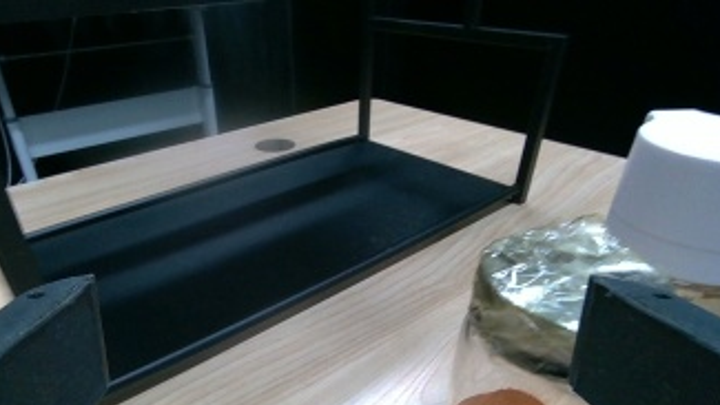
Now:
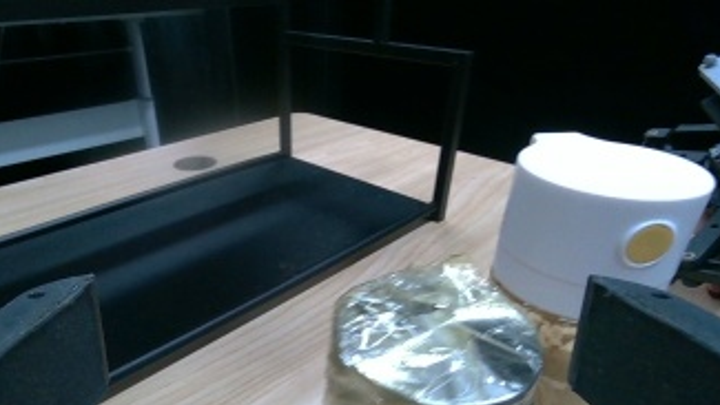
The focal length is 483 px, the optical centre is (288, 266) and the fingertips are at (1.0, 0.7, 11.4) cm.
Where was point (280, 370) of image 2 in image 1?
[382, 331]
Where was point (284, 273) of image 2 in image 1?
[376, 246]
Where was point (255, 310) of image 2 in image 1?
[353, 278]
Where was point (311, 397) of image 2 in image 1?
[413, 354]
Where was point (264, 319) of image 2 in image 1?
[362, 286]
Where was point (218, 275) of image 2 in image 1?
[311, 247]
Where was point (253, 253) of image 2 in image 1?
[343, 228]
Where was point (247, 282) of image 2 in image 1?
[341, 253]
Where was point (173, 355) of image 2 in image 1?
[280, 315]
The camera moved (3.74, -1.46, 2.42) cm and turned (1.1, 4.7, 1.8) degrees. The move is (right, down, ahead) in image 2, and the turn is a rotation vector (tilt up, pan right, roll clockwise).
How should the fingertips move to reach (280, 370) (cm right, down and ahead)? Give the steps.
Match in image 1: (382, 331)
Lens distortion: small
Corrected for the turn = (382, 331) rotated by (-1.1, -4.7, -1.8) degrees = (344, 337)
Shift in x = 344 - 280 = 64 px
Pixels from centre = 344 - 288 = 56 px
Depth = (focal length · move right - pixels from centre · move ahead) / shift = (483 · 3.74 - 56 · 2.42) / 64 = (1806.42 - 135.52) / 64 = 1670.9 / 64 = 26.1 cm
Right of the camera = (x - centre x) · depth / focal length = (280 - 288) · 26.1 / 483 = -0.4 cm
Down from the camera = (y - centre y) · depth / focal length = (370 - 266) · 26.1 / 483 = 5.6 cm
From the fingertips = (right, down, depth) - fingertips = (-0.4, 5.6, 26.1) - (1.0, 0.7, 11.4) = (-1.4, 4.9, 14.7) cm
Between the fingers? no
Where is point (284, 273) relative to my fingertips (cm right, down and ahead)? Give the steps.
Match in image 1: (376, 246)
Lens distortion: small
Corrected for the turn = (376, 246) rotated by (-1.1, -4.7, -1.8) degrees = (335, 253)
Shift in x = 335 - 284 = 51 px
Pixels from centre = 335 - 288 = 47 px
Depth = (focal length · move right - pixels from centre · move ahead) / shift = (483 · 3.74 - 47 · 2.42) / 51 = (1806.42 - 113.74) / 51 = 1692.68 / 51 = 33.2 cm
Right of the camera = (x - centre x) · depth / focal length = (284 - 288) · 33.2 / 483 = -0.3 cm
Down from the camera = (y - centre y) · depth / focal length = (273 - 266) · 33.2 / 483 = 0.5 cm
From the fingertips = (right, down, depth) - fingertips = (-0.3, 0.5, 33.2) - (1.0, 0.7, 11.4) = (-1.3, -0.2, 21.8) cm
Between the fingers? no
